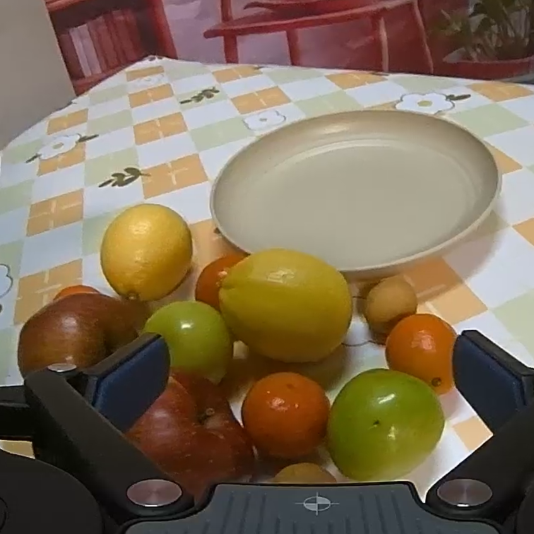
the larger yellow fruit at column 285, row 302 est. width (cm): 6.4
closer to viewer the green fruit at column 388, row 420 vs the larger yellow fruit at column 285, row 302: green fruit
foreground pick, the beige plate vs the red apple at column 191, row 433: red apple
